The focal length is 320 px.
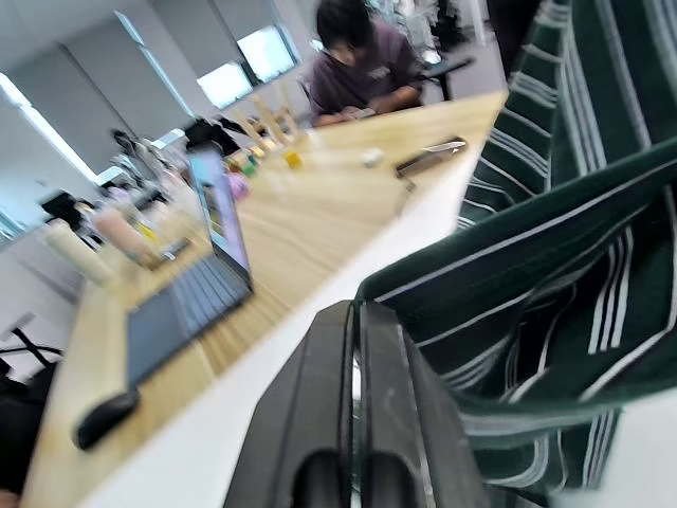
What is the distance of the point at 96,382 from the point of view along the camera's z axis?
522 mm

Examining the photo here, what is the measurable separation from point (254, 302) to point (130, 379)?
214 millimetres

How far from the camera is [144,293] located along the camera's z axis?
0.718m

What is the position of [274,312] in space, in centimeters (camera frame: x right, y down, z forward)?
(-10.1, 5.3, 45.5)

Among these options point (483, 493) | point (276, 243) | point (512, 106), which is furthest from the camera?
point (276, 243)

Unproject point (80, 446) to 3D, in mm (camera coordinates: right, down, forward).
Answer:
(-342, 220, 411)

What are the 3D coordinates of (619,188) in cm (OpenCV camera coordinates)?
(8.4, -2.7, 9.8)

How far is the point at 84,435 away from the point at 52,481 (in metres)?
0.062

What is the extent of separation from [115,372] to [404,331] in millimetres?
603

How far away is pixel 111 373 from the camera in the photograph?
1.715 feet

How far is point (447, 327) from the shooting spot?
0.357 ft

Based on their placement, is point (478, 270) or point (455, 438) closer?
point (455, 438)

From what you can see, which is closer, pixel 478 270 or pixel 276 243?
pixel 478 270

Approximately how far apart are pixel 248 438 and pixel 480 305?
0.275 feet

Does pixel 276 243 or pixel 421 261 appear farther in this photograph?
pixel 276 243

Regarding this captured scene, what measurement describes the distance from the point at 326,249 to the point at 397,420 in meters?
0.474

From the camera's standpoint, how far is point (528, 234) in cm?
9.5

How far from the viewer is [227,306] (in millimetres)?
515

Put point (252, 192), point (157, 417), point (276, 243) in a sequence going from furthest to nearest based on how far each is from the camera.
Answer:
point (252, 192)
point (276, 243)
point (157, 417)

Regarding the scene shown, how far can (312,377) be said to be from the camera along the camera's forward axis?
0.065 metres

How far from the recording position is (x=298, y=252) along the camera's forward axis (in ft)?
1.822

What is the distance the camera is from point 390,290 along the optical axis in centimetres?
9.5
